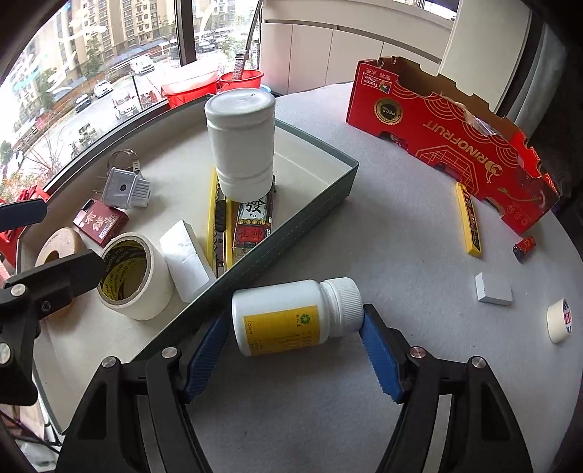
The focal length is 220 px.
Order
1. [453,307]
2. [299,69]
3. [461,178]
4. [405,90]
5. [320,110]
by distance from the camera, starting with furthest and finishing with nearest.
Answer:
[299,69] > [320,110] > [461,178] > [405,90] > [453,307]

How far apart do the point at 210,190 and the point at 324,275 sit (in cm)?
11.2

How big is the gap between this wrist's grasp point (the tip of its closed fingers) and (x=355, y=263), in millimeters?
53

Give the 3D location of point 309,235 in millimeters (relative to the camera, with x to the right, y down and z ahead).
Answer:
(11, -9, 159)

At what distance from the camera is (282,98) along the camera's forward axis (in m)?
0.28

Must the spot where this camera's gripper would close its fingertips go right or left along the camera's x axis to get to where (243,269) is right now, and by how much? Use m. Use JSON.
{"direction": "left", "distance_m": 0.027}

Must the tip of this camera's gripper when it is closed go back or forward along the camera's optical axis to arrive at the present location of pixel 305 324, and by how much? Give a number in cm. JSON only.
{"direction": "back", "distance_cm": 3.4}

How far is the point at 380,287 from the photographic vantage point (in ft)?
0.47

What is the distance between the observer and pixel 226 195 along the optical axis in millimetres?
150

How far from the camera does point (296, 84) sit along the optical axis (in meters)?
1.15

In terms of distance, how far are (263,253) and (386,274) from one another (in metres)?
0.09

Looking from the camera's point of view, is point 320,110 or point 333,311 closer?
point 333,311

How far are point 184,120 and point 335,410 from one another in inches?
11.84

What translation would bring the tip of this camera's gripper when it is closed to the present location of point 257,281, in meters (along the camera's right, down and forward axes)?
(-0.024, -0.016, 0.009)

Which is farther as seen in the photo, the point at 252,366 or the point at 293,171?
the point at 293,171

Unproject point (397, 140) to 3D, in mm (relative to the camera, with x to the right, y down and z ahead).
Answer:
(126, -132, 231)

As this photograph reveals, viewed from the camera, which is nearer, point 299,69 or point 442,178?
point 442,178

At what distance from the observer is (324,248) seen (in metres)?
0.15

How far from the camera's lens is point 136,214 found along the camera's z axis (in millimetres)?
152

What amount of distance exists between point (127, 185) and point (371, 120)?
26.3 centimetres

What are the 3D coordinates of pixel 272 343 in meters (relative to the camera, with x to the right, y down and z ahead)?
(-0.010, 0.043, 0.095)

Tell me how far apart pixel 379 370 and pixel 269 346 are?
0.164ft

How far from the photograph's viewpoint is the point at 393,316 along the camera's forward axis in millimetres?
133

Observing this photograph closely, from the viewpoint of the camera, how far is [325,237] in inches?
6.28

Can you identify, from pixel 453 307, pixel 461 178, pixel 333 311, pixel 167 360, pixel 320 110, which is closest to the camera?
pixel 167 360

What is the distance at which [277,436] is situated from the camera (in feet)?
0.30

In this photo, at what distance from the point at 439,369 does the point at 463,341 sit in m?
0.10
